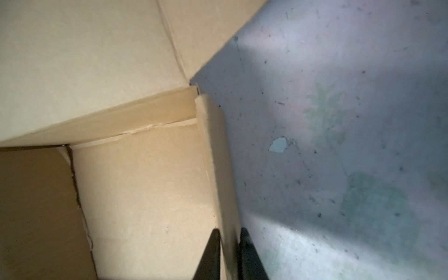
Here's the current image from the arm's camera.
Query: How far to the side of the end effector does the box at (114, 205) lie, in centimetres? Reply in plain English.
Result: For the fingers to line up with the box at (114, 205), the hand should shift 11.2 centimetres to the left.
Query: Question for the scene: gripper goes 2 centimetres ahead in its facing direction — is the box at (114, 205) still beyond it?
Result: yes
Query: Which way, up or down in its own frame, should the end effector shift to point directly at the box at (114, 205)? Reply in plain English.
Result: For pointing at the box at (114, 205), the required vertical shift in the gripper frame is down.
